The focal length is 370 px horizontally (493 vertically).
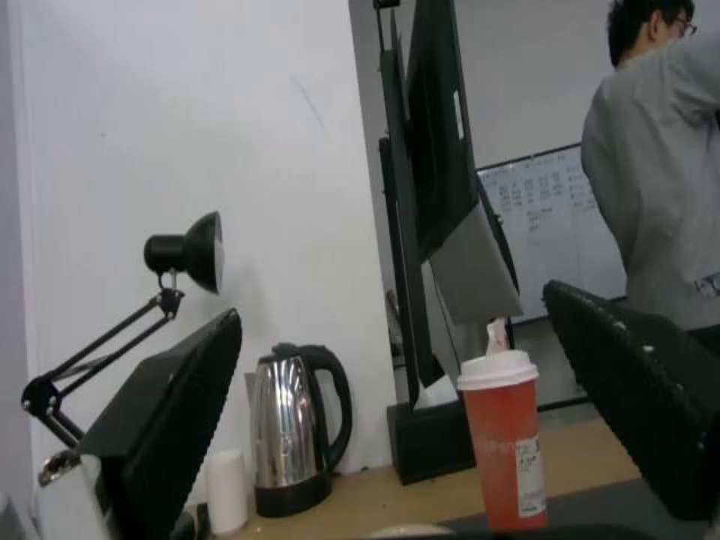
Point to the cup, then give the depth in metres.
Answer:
(504,442), 0.382 metres

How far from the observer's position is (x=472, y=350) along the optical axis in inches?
128.30

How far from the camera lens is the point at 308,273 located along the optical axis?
34.23 inches

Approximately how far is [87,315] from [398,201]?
805 mm

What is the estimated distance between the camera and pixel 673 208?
3.521ft

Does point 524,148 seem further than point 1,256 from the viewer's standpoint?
Yes

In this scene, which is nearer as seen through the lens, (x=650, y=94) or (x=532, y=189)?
(x=650, y=94)

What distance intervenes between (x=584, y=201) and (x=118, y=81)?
10.276 feet

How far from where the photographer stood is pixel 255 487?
0.71 metres

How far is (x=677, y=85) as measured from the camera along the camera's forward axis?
1069 mm

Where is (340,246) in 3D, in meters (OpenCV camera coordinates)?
(-0.050, -0.052, 0.870)

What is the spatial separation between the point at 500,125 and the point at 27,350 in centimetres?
330.8

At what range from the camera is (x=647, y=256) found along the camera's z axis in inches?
45.33

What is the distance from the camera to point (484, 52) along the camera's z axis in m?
3.31

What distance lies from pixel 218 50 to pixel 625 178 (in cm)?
124.0

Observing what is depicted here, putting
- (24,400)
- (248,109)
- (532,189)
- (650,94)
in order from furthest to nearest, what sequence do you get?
(532,189) → (650,94) → (248,109) → (24,400)

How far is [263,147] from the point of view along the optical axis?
2.931 ft

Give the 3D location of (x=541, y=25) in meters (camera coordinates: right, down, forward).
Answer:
(1.611, -1.695, 3.291)
